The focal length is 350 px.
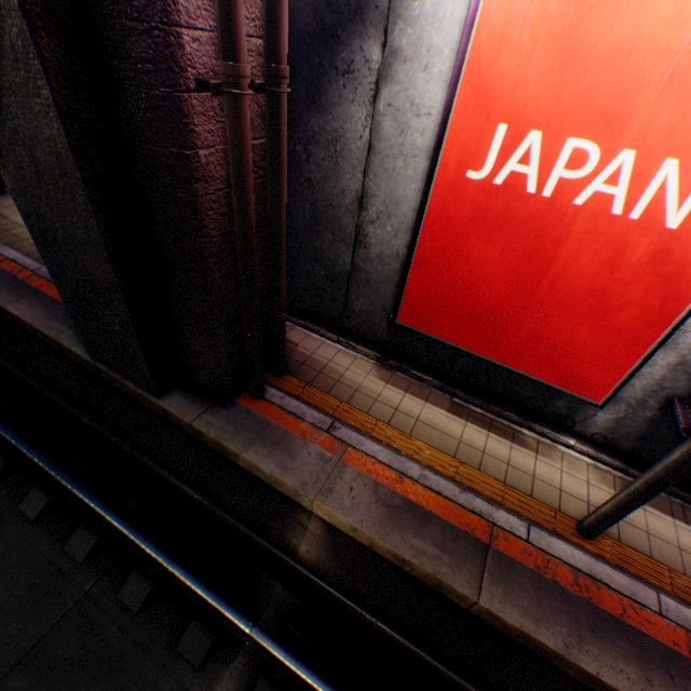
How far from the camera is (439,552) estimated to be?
12.7 ft

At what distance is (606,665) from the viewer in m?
3.29

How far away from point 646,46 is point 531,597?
16.1ft

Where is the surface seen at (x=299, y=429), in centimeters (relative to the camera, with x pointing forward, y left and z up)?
(488, 65, -118)

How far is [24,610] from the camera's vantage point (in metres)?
4.01

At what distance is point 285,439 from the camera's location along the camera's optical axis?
4715 millimetres

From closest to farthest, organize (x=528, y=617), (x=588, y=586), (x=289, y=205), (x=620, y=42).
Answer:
(x=620, y=42) → (x=528, y=617) → (x=588, y=586) → (x=289, y=205)

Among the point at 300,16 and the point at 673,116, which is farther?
the point at 300,16

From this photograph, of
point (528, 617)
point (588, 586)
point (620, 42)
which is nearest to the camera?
point (620, 42)

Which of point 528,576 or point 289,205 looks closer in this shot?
point 528,576

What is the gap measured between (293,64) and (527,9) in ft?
9.09

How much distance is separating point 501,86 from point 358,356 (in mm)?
4152

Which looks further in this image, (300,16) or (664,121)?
(300,16)

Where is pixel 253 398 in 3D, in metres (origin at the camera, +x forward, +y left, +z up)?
(5.18, 1.38, -0.80)

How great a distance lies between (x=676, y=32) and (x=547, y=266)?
1.76 metres

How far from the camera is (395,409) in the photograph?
5328 millimetres

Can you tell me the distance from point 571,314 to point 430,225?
69.7 inches

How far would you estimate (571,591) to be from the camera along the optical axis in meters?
3.73

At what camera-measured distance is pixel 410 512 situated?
417 centimetres

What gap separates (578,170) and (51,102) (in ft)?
14.2

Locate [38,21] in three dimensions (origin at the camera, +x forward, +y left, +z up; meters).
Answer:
(2.43, 2.16, 2.28)

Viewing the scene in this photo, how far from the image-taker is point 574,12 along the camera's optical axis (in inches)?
99.1

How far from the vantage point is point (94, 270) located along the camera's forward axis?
3.84 m
